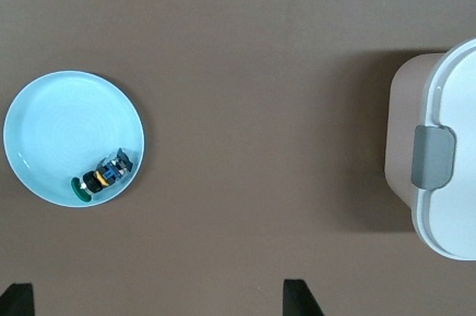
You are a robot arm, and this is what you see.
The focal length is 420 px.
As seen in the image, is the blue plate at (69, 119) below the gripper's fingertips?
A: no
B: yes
A
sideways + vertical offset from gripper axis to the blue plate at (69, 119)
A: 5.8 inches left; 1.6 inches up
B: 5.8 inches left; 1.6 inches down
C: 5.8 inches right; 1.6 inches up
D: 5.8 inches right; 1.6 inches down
A
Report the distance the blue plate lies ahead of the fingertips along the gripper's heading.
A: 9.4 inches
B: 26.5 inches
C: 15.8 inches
C
